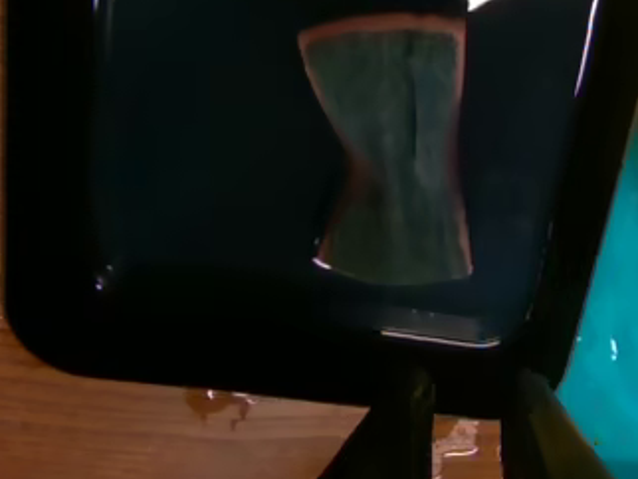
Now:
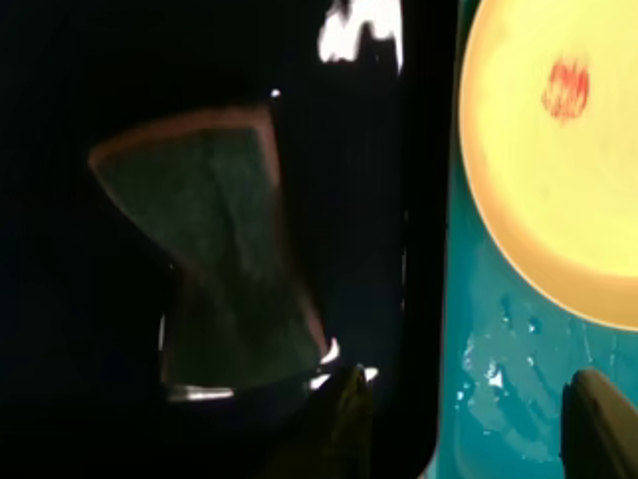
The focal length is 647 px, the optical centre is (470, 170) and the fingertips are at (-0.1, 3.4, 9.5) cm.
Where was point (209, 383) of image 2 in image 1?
[363, 271]
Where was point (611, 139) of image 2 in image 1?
out of view
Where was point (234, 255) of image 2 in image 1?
[411, 156]
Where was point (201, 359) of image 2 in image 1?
[361, 246]
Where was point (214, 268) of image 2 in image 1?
[394, 164]
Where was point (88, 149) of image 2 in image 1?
[298, 29]
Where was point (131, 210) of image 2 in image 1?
[325, 94]
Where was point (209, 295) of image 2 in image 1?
[381, 189]
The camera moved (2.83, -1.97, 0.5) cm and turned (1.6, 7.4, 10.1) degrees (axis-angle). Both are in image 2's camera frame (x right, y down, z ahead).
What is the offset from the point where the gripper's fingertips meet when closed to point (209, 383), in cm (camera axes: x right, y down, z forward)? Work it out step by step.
Match in image 1: (363, 271)
Lens distortion: small
Without the rotation = (363, 271) rotated by (-1.6, -7.4, -10.1) degrees = (296, 318)
Parallax in x = 296 − 209 = 87 px
Pixels from centre = 296 − 470 = -174 px
Depth = (focal length × move right − pixels from centre × move ahead) ÷ parallax = (647 × 2.83 − (-174) × 0.5) ÷ 87 = (1831.01 − (-87)) ÷ 87 = 1918.01 ÷ 87 = 22.0 cm
Right of the camera = (x − centre x) × depth ÷ focal length = (209 − 470) × 22.0 ÷ 647 = -8.9 cm
Down from the camera = (y − centre y) × depth ÷ focal length = (383 − 170) × 22.0 ÷ 647 = 7.2 cm
From the fingertips = (right, down, depth) − fingertips = (-8.9, 7.2, 22.0) − (-0.1, 3.4, 9.5) = (-8.8, 3.8, 12.5) cm
If I closed now, would that point be between the fingertips? no
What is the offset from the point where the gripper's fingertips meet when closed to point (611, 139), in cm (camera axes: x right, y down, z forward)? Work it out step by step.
Match in image 1: out of view, so can't triangulate
Depth ≈ 25.3 cm
Right of the camera = (x − centre x) × depth ÷ focal length = (611 − 470) × 25.3 ÷ 647 = 5.5 cm
Down from the camera = (y − centre y) × depth ÷ focal length = (139 − 170) × 25.3 ÷ 647 = -1.2 cm
From the fingertips = (right, down, depth) − fingertips = (5.5, -1.2, 25.3) − (-0.1, 3.4, 9.5) = (5.6, -4.6, 15.8) cm
If I closed now, would that point be between the fingertips? no
